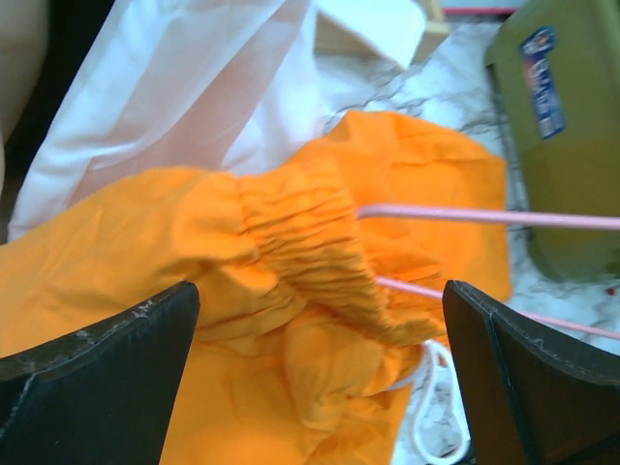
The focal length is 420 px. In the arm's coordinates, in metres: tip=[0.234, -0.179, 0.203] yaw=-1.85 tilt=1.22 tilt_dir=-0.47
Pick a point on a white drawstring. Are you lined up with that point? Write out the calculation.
White drawstring: pixel (434, 351)
Spot straight below the gripper: (215, 332)
Gap right in the image ≈ 0.200 m
Gap up in the image ≈ -0.012 m
Image right, in the arm's axes = (cos(yaw), sin(yaw)) = (cos(-1.85), sin(-1.85)) = (-0.276, -0.961)
Image up, in the arm's axes = (-sin(yaw), cos(yaw)) = (0.961, -0.276)
Move = gap right × image right + gap up × image up = 0.200 × (-0.276, -0.961) + (-0.012) × (0.961, -0.276) = (-0.067, -0.189) m
New position = tip + move = (0.234, -0.179) + (-0.067, -0.189) = (0.167, -0.368) m
Length of the move = √((-0.067)² + (-0.189)²) = 0.201 m
Lined up (within 0.02 m)? 0.201 ≥ 0.02, so no
